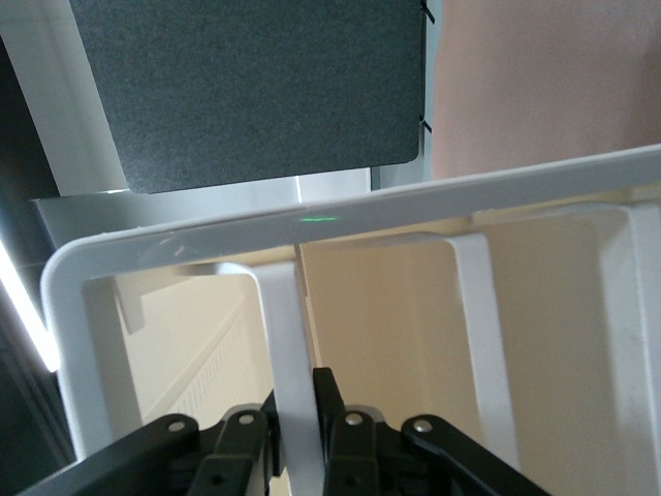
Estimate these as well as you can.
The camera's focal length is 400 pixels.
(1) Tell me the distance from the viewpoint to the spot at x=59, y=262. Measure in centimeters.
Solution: 11.8 cm.
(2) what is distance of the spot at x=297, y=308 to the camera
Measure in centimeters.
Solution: 12.3 cm.
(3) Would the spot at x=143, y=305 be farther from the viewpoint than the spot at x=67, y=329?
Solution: Yes.
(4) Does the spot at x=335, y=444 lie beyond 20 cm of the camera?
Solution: No.
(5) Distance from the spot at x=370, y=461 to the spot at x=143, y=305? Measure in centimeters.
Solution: 11.7 cm.
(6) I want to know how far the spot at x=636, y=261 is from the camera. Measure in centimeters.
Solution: 14.8 cm.
